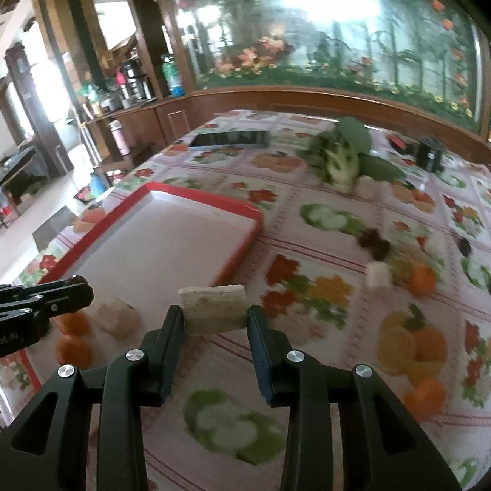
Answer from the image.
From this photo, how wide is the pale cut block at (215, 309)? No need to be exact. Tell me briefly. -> Approximately 3 centimeters.
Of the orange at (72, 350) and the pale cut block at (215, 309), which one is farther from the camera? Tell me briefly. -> The orange is deeper.
